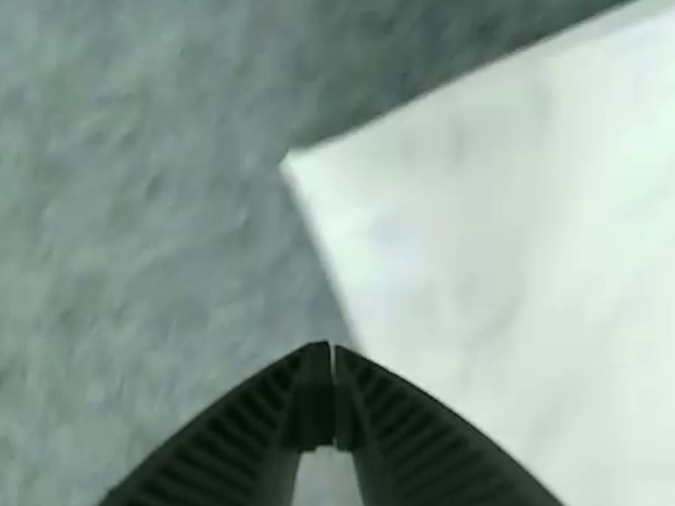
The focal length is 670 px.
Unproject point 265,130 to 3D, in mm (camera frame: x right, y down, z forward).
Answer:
(-23, -39, 212)

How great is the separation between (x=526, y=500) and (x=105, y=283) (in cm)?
16.9

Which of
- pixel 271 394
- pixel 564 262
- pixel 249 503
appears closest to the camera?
pixel 249 503

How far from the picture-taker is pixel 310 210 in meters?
0.212

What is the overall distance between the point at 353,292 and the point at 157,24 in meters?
0.104

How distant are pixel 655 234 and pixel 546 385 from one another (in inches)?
2.21

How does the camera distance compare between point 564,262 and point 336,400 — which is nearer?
point 336,400

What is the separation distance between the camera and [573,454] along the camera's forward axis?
0.207 metres

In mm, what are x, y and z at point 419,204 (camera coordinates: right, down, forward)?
(26, -15, 208)

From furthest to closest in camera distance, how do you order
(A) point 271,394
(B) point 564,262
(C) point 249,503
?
(B) point 564,262 > (A) point 271,394 > (C) point 249,503

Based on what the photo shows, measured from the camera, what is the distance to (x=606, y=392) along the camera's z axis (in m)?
0.203

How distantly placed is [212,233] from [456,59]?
0.309ft

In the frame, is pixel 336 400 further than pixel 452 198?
No

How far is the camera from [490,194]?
0.203 meters

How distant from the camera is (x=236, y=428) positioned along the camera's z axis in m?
0.106

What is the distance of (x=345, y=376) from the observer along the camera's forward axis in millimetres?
121

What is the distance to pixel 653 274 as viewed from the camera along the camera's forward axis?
19.7cm

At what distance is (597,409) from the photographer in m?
0.204

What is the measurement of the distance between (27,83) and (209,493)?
17.4cm

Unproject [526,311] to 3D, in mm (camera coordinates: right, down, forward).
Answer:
(58, 18, 204)

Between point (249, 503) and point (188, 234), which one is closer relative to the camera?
point (249, 503)

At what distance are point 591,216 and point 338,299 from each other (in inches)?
3.23

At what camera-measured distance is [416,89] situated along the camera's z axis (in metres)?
0.206
